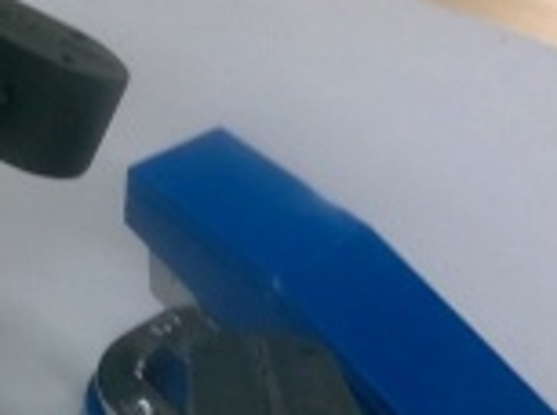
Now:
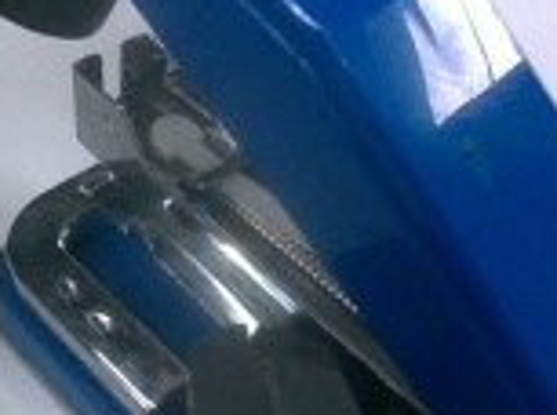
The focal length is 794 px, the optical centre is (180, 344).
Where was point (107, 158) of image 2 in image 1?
[173, 305]
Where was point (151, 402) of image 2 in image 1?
out of view
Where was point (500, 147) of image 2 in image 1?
moved
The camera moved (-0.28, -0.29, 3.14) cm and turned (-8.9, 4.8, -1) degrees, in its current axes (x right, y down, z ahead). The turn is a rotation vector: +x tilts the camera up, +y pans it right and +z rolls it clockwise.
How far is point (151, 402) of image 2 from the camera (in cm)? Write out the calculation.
Same point in image 1: out of view, so can't triangulate
Depth ≈ 11.0 cm
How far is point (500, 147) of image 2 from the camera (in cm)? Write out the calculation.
Same point in image 1: it moved, so can't triangulate
Depth ≈ 7.1 cm
